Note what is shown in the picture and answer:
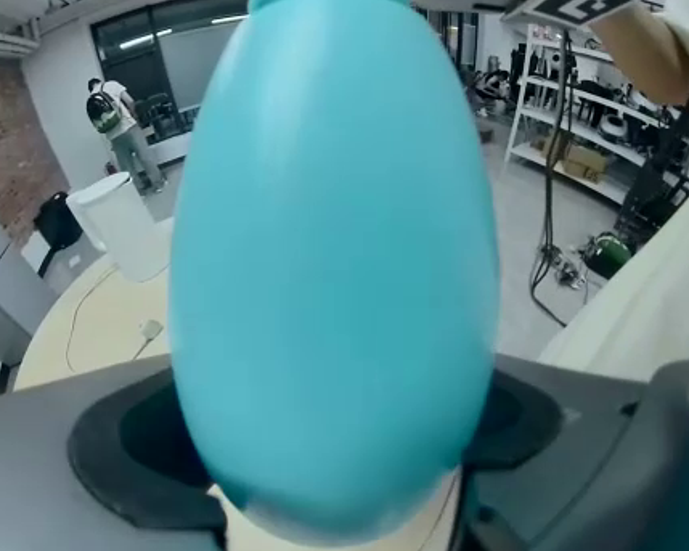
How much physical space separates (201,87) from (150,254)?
14.663 feet

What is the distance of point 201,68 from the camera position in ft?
9.047

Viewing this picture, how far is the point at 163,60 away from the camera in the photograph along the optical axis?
2.320 m

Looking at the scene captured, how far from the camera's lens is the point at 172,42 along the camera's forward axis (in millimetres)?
2212

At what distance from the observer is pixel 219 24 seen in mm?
2399

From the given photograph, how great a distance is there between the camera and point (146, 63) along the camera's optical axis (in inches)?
87.16

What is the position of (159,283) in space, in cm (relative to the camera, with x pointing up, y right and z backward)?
(-3.4, -44.3, -49.9)

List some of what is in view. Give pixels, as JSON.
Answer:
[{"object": "teal spray bottle", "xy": [334, 240]}]

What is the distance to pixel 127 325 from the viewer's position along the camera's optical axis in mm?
423

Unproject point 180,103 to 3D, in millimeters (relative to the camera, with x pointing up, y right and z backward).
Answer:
(2874, -2819, -2961)

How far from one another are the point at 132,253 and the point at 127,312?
140 mm

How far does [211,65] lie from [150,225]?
451.0 centimetres

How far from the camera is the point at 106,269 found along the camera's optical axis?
53.8 cm

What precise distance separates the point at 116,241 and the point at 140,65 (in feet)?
14.929

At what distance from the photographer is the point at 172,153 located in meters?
3.275
